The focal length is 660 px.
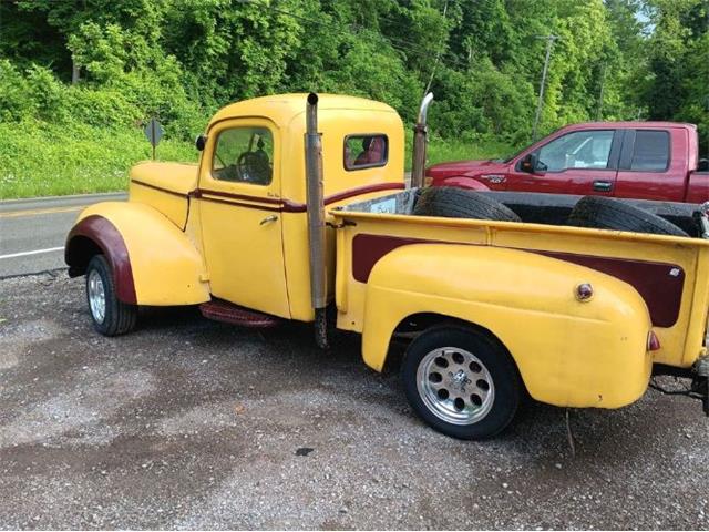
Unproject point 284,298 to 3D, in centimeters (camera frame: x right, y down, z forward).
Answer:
(-49, 23, 459)

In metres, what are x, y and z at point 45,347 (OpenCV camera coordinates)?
(-2.45, 0.65, 5.24)

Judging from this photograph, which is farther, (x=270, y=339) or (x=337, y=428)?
(x=270, y=339)

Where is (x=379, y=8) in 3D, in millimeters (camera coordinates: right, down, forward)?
(1391, -14377, 36844)

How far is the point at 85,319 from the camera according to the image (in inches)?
234

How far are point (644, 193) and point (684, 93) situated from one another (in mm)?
21745

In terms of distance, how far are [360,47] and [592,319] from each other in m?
32.5

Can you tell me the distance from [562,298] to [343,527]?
1507 mm

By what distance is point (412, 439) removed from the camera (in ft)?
12.5

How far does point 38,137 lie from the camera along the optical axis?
20000mm

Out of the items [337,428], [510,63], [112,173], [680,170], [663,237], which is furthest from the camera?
[510,63]

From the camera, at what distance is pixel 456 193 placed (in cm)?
418

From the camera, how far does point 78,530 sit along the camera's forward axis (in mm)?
3000

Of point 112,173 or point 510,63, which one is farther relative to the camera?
point 510,63

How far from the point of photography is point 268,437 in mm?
3824

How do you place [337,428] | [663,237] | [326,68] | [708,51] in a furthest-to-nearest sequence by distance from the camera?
[326,68] > [708,51] > [337,428] > [663,237]

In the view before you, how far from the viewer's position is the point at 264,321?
4707 mm

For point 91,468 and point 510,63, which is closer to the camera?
point 91,468

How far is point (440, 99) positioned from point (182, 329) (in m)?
36.0

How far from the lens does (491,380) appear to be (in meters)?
3.59

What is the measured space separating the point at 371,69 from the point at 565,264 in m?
31.6

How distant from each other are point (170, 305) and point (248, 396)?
3.78ft

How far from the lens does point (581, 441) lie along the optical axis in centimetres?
382
